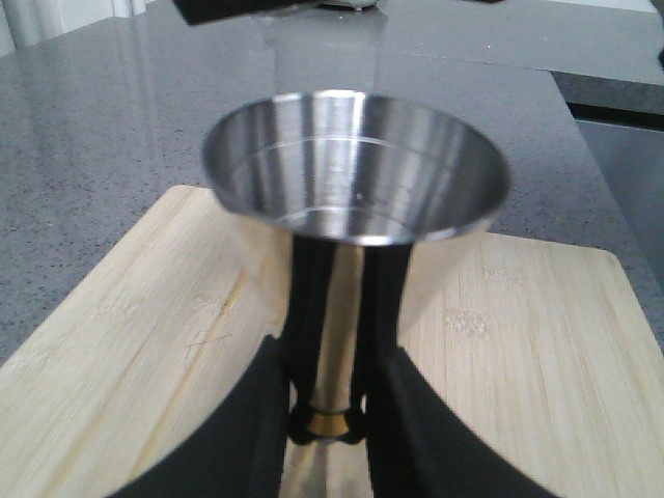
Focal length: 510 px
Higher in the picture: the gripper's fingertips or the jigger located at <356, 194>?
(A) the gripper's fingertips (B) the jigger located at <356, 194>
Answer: (B)
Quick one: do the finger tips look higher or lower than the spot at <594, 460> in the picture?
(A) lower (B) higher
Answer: (B)
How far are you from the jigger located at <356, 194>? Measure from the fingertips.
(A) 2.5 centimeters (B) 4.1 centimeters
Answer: (B)
